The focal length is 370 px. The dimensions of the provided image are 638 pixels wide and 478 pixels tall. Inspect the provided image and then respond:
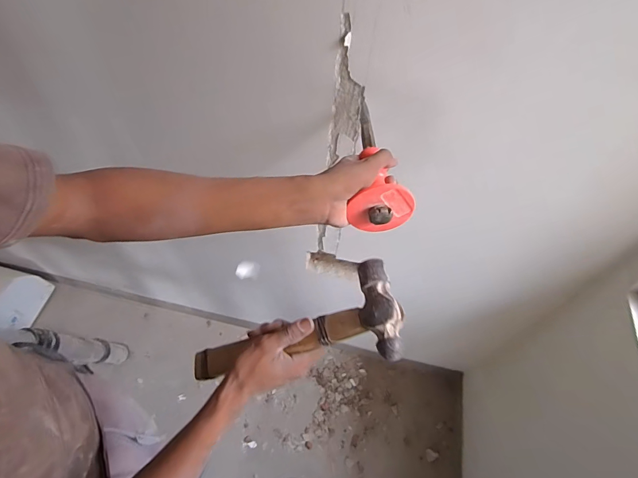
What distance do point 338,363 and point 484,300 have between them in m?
0.652

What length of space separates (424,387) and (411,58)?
123.5 centimetres

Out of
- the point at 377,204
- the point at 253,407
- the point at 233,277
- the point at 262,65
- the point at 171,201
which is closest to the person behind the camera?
the point at 171,201

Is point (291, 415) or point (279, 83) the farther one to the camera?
point (291, 415)

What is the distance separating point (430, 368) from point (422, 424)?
8.09 inches

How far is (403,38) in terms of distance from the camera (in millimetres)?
486

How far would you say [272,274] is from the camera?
3.689ft

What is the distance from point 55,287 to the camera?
59.95 inches

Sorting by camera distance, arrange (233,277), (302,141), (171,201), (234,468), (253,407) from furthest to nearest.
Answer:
(253,407)
(234,468)
(233,277)
(302,141)
(171,201)

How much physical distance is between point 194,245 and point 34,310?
859mm

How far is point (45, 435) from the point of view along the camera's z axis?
0.373 meters

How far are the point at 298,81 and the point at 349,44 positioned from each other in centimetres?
8.8

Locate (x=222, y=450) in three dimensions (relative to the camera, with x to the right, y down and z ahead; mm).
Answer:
(-336, 737, 1294)

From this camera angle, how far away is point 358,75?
52.2 cm

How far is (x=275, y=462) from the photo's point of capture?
4.187 feet

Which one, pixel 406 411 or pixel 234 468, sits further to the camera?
pixel 406 411

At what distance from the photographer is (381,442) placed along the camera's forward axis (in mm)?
1409

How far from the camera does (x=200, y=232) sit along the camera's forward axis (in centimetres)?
41.5

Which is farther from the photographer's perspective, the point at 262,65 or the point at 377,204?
the point at 262,65

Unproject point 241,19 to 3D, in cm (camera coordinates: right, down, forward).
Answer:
(-10.0, -28.2, 47.6)

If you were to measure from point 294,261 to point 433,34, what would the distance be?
737 millimetres

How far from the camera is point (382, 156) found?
1.449ft

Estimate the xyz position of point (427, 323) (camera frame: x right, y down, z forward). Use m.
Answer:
(0.340, 0.266, 1.190)
